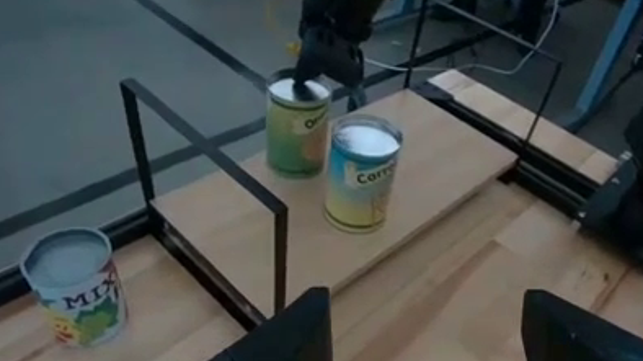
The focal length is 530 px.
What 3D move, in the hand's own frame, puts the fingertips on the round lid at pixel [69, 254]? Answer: 26.7 cm to the left; 11.1 cm down; 29.2 cm forward.
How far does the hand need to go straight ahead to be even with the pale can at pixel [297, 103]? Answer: 43.3 cm.
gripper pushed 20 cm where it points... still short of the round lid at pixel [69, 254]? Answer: Yes.
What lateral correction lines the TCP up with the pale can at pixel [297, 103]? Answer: 10.0 cm to the left.
